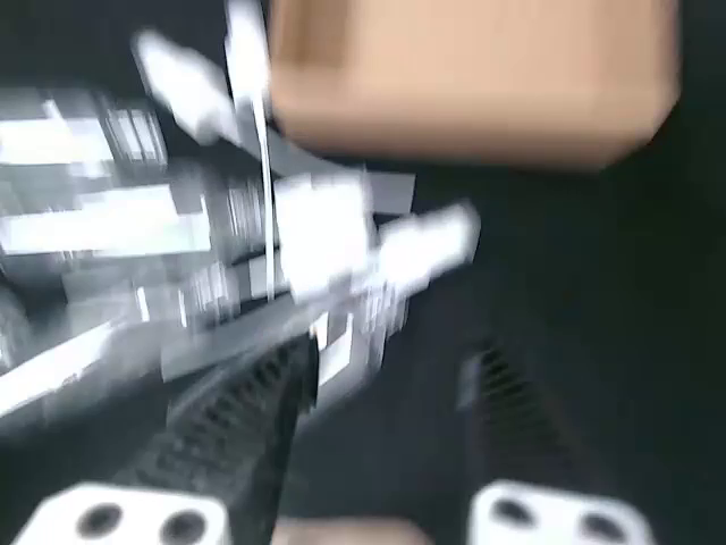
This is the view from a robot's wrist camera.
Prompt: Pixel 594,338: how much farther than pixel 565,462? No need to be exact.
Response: About 15 centimetres

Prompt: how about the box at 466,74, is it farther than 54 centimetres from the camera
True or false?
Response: False

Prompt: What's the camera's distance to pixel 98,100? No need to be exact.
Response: About 24 centimetres

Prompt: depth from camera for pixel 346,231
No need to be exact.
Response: About 24 centimetres

